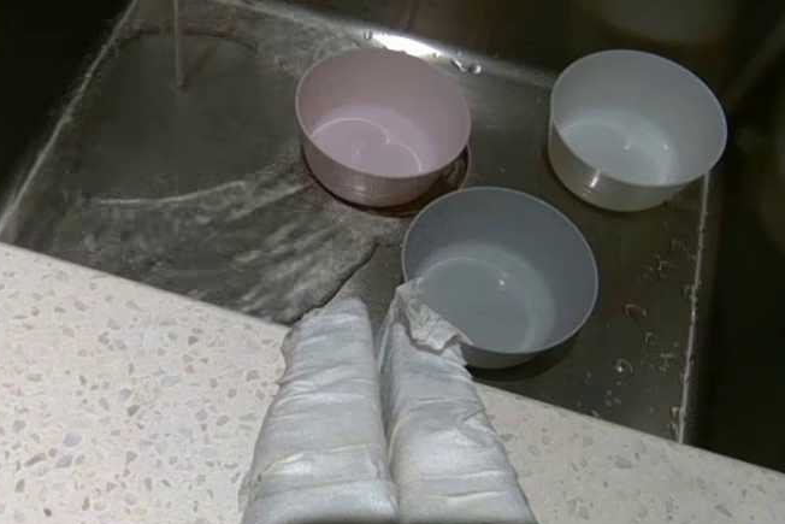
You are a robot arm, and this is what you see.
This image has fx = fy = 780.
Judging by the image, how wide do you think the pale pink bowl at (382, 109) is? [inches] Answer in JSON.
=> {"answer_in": 4.6}
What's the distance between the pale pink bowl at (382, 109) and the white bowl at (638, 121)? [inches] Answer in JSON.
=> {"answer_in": 7.2}
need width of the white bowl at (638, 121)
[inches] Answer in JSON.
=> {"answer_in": 4.4}
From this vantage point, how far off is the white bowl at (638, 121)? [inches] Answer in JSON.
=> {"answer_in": 21.6}
